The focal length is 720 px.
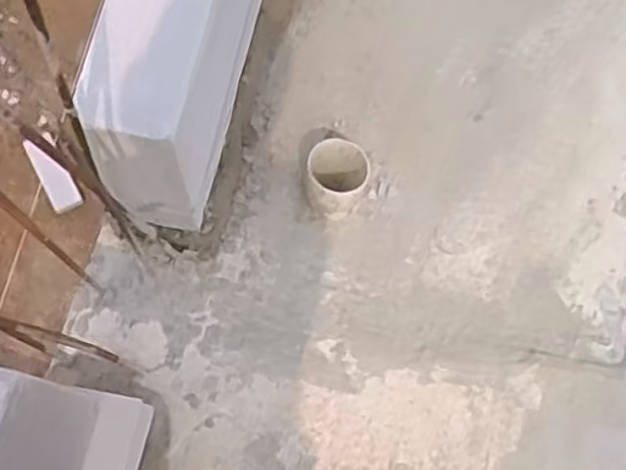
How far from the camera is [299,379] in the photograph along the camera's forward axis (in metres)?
0.870

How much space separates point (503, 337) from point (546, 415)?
4.14 inches

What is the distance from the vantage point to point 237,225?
933 mm

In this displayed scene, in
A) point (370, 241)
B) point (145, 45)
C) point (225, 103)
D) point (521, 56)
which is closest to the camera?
point (145, 45)

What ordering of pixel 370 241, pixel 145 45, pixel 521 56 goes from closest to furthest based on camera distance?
pixel 145 45
pixel 370 241
pixel 521 56

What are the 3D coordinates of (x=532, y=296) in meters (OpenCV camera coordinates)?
(0.284, 0.079, 0.938)

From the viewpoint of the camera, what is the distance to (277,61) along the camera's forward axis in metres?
1.014

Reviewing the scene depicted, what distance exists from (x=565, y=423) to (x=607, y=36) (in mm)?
570

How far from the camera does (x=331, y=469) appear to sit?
84.1cm

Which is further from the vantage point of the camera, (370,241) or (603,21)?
(603,21)

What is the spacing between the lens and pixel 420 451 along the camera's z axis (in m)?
0.851

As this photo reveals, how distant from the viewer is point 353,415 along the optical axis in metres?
0.860

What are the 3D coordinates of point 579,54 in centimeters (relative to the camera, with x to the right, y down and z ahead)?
(38.7, -26.3, 105.8)

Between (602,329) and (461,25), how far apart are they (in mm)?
476

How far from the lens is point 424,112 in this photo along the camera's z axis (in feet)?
3.336

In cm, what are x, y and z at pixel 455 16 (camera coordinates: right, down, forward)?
(21.1, -32.3, 107.2)

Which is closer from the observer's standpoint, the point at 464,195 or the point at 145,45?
the point at 145,45

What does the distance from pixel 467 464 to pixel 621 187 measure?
0.430 m

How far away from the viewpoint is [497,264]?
3.120ft

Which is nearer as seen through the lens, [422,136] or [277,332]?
[277,332]

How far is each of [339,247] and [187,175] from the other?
25.9cm

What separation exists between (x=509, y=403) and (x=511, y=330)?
0.095 m

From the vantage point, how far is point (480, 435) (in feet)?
2.827
